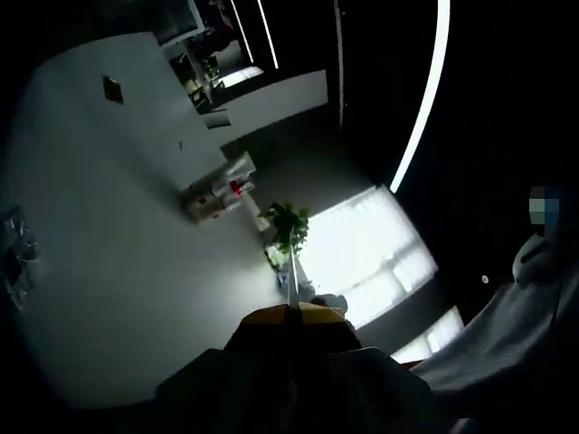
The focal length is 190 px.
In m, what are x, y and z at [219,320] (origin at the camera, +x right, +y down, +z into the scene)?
(-0.139, 0.194, 0.304)

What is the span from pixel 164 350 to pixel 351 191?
3.057 m

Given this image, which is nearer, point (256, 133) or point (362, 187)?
point (362, 187)

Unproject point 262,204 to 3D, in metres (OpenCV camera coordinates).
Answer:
(-0.477, -0.192, 2.973)

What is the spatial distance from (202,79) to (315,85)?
179.0cm

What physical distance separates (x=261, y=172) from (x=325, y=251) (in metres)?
1.674

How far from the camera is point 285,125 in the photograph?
3.555 meters

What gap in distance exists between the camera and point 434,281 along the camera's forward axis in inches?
85.77

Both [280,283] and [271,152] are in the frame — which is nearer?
[280,283]

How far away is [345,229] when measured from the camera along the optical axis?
2.760 m

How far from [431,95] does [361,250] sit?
85.22 inches

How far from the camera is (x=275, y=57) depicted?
12.497ft

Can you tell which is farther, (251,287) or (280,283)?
(280,283)

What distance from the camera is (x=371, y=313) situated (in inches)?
86.38

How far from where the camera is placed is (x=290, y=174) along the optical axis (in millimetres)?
3134

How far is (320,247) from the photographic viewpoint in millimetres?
2694

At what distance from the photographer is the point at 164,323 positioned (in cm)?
17.2

